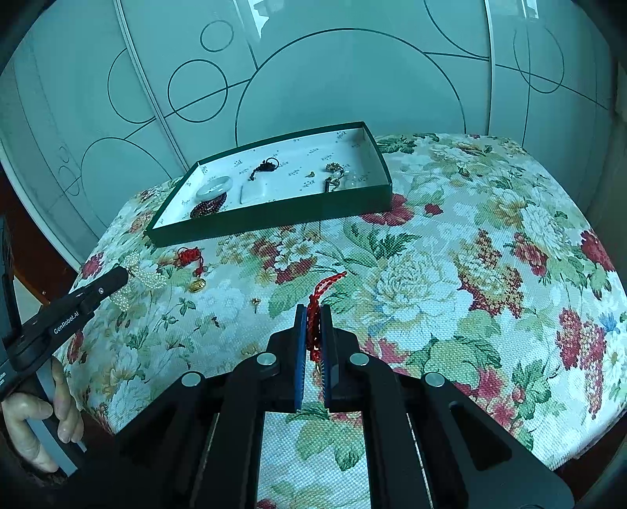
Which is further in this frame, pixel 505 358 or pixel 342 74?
pixel 342 74

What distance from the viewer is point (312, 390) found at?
149 millimetres

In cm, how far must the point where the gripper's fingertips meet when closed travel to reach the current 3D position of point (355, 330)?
5.8

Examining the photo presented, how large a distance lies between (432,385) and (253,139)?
52.4 cm

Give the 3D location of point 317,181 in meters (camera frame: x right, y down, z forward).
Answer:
(0.005, -0.098, 0.321)

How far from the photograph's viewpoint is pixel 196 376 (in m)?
0.066

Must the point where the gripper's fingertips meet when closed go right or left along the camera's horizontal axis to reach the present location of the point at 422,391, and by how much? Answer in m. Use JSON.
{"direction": "right", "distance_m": 0.034}

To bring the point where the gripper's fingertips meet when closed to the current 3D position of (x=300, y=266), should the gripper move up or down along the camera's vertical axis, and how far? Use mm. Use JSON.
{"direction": "up", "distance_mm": 23}

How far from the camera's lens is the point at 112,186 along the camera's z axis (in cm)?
56.6

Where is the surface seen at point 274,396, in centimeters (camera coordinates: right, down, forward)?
(-1.3, 4.6, 6.7)

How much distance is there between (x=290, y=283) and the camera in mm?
217

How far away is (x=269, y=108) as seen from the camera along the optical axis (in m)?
0.414

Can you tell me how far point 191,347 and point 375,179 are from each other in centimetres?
28.2

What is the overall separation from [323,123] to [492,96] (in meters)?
0.376

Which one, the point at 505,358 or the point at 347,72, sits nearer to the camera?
the point at 505,358

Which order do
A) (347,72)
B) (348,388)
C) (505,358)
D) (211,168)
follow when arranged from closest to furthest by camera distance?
1. (348,388)
2. (505,358)
3. (347,72)
4. (211,168)

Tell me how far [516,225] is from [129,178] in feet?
2.882

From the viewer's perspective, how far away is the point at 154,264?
28.7cm

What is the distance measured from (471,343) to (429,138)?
0.356 m

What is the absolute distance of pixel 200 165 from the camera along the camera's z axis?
42.8cm

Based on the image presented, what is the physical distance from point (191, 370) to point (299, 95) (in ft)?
1.520

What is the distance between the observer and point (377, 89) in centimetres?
36.3

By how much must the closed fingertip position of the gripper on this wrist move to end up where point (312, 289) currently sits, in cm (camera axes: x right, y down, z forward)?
(-0.2, -0.5, 7.8)

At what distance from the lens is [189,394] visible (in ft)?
0.191

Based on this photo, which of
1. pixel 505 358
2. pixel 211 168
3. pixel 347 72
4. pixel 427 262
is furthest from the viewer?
pixel 211 168

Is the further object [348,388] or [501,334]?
[501,334]

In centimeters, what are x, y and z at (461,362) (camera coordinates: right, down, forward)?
(10.4, 7.8, 13.4)
